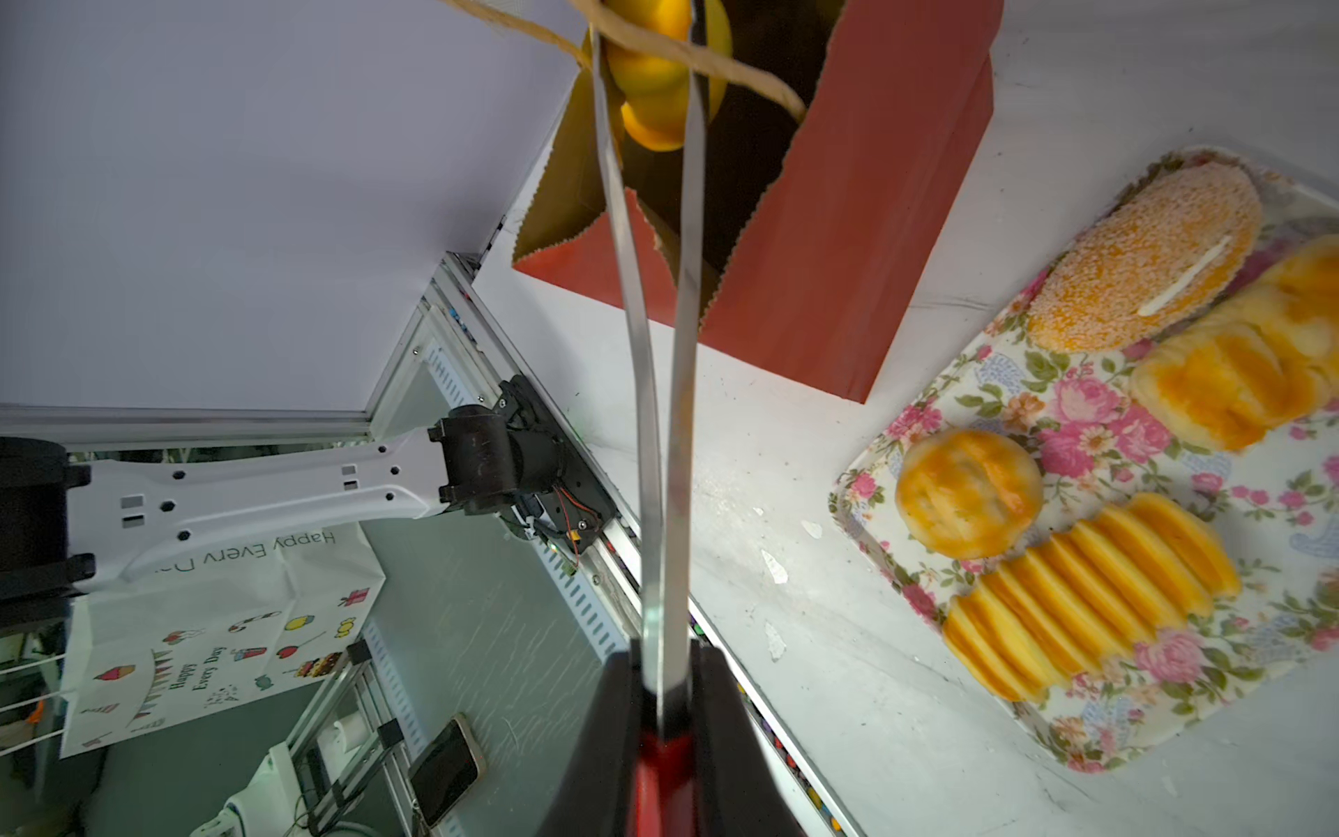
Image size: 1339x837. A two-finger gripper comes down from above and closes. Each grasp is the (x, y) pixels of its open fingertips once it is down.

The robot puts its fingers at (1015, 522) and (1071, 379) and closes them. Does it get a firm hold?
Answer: No

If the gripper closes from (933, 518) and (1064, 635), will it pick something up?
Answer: No

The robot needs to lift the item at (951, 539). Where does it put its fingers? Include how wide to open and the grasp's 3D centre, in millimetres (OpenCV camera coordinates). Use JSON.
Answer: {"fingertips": [[901, 444], [1023, 547]], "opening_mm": 90, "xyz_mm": [198, 51, 312]}

